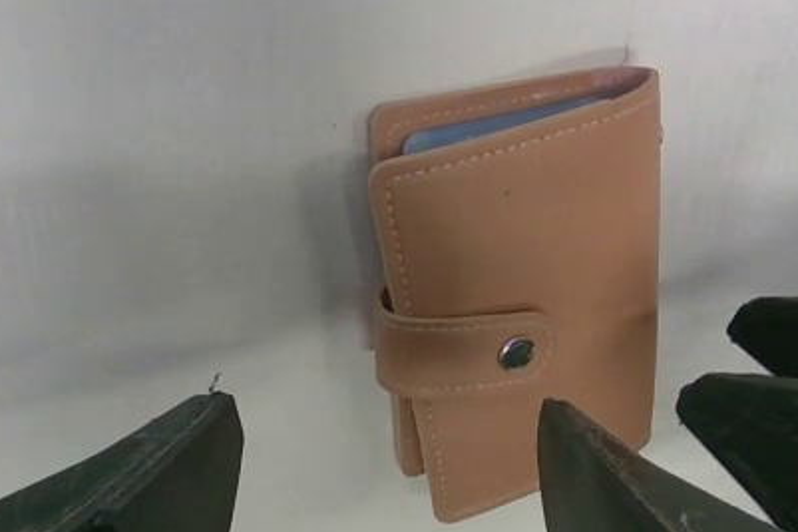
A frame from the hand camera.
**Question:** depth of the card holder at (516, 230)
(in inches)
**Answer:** It's 6.9 in away.

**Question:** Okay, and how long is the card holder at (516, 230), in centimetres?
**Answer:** Estimated 10.7 cm.

